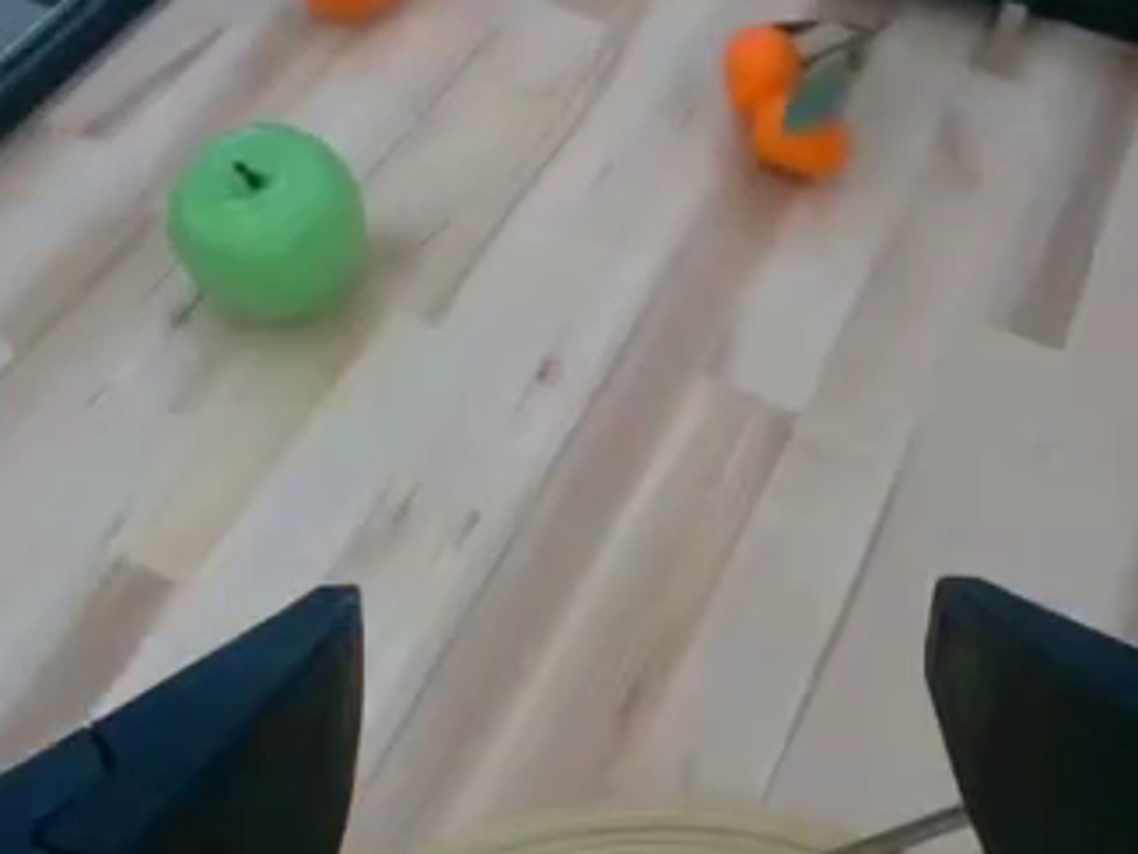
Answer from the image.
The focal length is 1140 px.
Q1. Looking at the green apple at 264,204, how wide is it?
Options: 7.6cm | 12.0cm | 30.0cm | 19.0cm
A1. 7.6cm

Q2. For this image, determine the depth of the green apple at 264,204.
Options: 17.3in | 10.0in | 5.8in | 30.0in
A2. 17.3in

